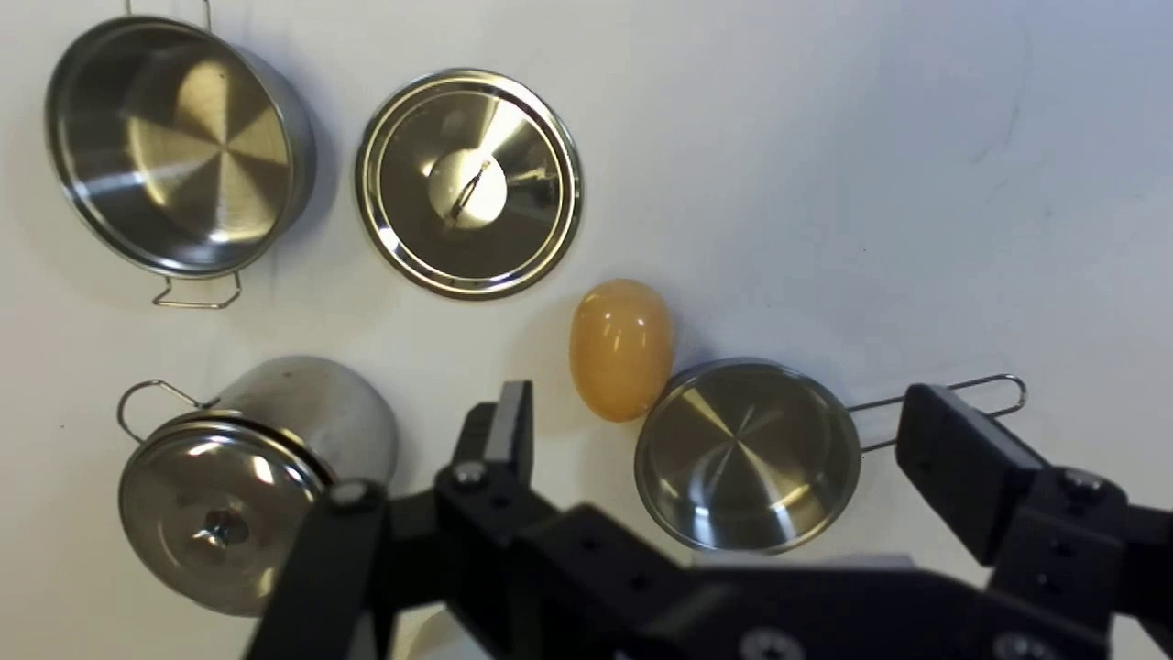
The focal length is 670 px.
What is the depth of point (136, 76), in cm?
28.3
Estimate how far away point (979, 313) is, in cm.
29.2
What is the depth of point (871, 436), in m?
0.32
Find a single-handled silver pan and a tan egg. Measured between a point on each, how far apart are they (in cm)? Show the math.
Single-handled silver pan: pixel (747, 458), depth ≈ 30.0 cm
Tan egg: pixel (620, 349), depth ≈ 27.0 cm
Offset across the image ≈ 7.6 cm
Depth offset = 30.0 - 27.0 = 3.0 cm
Distance = √(offset across the image² + depth offset²) = √(7.6² + 3.0²) = 8.2 cm
